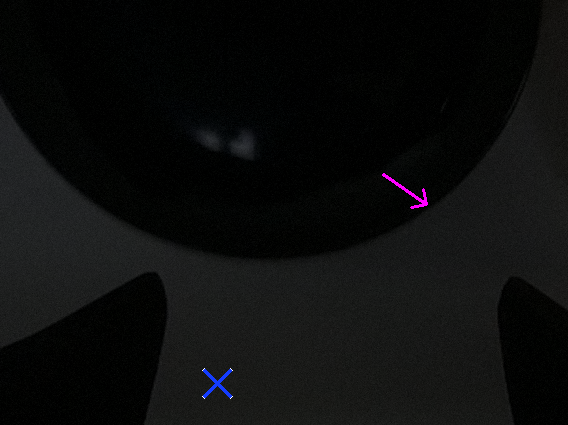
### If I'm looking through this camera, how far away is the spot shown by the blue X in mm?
Approximately 278 mm

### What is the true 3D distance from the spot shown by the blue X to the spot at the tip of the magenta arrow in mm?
Approximately 110 mm

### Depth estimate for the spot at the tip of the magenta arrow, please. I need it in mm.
Approximately 223 mm

